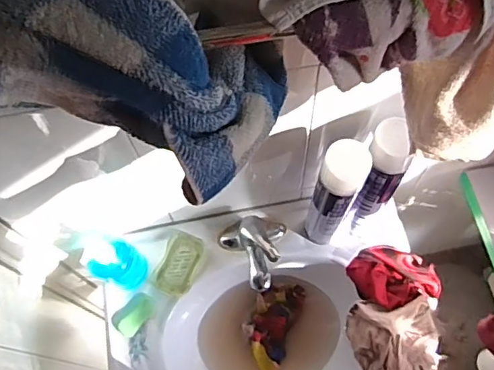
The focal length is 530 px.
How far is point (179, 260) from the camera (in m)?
0.967
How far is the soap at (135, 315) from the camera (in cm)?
92.0
